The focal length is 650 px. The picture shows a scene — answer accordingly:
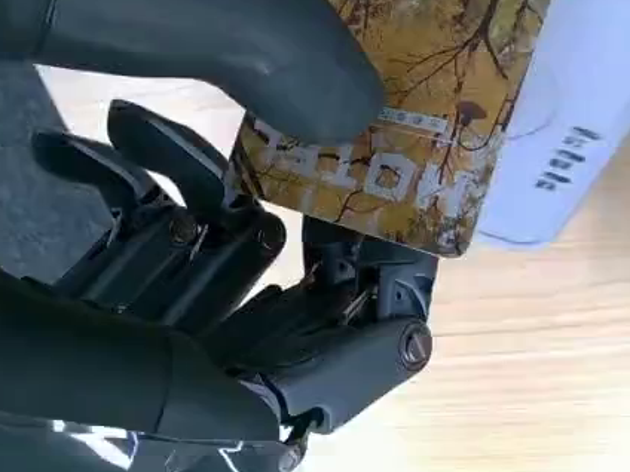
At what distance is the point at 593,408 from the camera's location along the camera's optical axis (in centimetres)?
29.5

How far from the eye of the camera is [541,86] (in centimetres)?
17.1

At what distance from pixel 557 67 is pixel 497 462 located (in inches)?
9.12

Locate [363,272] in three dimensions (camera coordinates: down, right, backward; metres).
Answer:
(0.008, 0.011, -0.139)

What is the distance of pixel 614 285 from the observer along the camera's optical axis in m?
0.247

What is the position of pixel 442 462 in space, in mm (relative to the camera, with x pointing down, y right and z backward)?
(117, 67, -335)

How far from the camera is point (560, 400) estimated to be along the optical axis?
0.293 metres

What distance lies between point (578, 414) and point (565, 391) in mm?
20

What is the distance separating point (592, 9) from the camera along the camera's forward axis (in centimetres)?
15.6

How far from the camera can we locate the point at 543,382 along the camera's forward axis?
0.941ft

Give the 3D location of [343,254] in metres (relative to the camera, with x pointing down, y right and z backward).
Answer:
(0.004, 0.007, -0.140)

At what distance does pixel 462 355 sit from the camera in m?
0.281

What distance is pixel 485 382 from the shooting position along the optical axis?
0.291m

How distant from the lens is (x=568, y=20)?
159mm
